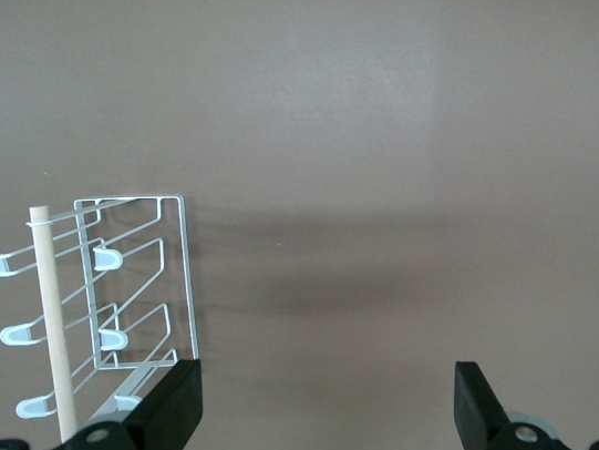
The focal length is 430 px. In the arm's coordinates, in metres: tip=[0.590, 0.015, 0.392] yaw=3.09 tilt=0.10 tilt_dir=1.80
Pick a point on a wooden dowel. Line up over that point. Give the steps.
Wooden dowel: pixel (42, 239)
Going straight down, the gripper lands at: (341, 199)
Error right in the image ≈ -0.261 m
Error up in the image ≈ -0.001 m
Image right, in the arm's axes = (cos(yaw), sin(yaw)) = (cos(3.09), sin(3.09)) = (-0.999, 0.052)
Image up, in the arm's axes = (-sin(yaw), cos(yaw)) = (-0.052, -0.999)
Move = error right * image right + error up * image up = -0.261 * (-0.999, 0.052) + (-0.001) * (-0.052, -0.999) = (0.261, -0.013) m
New position = tip + move = (0.590, 0.015) + (0.261, -0.013) = (0.851, 0.002) m
Distance to move = sqrt(0.261^2 + (-0.013)^2) = 0.261 m
Already lined up (within 0.02 m)? 0.261 >= 0.02, so no
